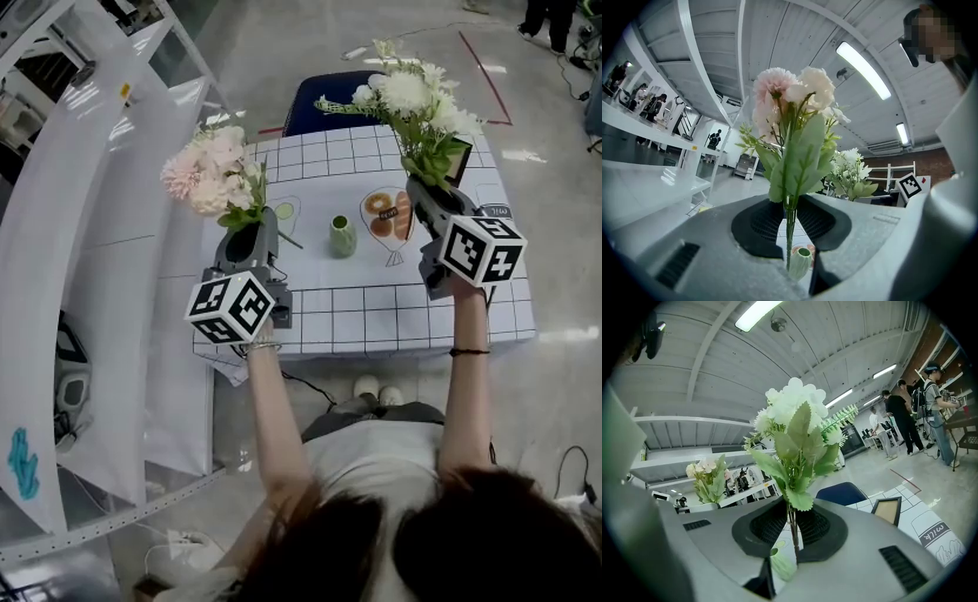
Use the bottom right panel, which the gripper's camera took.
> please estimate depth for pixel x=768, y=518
0.07 meters.
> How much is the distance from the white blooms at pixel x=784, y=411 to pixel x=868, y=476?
3.47 meters.
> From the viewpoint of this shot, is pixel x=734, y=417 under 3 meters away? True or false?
True.
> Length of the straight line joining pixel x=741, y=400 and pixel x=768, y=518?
2.43 meters.
